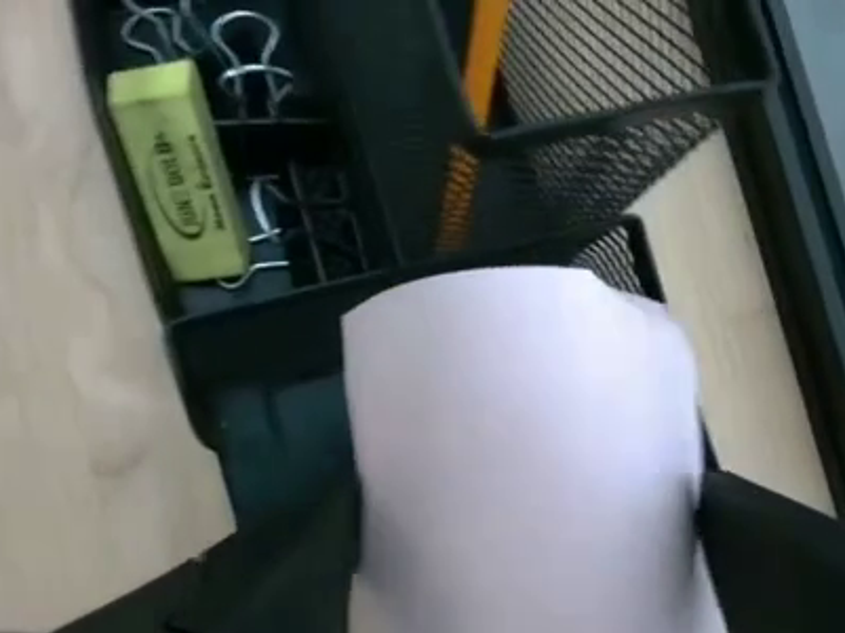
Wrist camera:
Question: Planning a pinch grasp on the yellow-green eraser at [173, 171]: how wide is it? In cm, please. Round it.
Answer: 2cm, roughly.

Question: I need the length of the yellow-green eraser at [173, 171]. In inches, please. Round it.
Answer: That's around 2in.

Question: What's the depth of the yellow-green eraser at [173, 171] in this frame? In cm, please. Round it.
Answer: The camera is 16cm from the yellow-green eraser at [173, 171].

